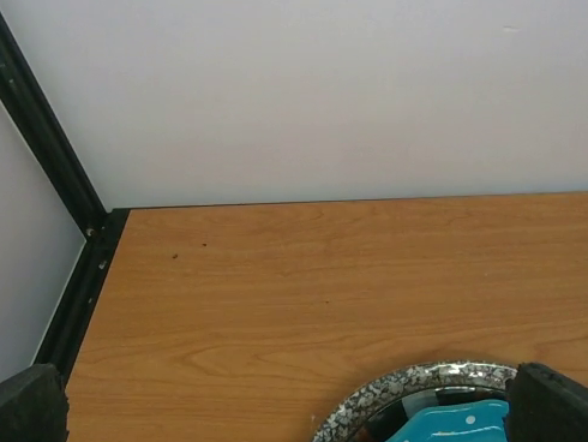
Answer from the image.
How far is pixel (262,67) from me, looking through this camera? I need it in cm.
44.9 centimetres
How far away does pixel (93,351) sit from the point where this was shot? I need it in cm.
43.9 centimetres
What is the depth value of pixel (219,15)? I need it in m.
0.412 metres
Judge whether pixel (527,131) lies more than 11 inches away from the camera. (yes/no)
Yes
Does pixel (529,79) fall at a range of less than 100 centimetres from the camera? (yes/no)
Yes
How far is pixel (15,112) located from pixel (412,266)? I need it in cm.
42.9 centimetres
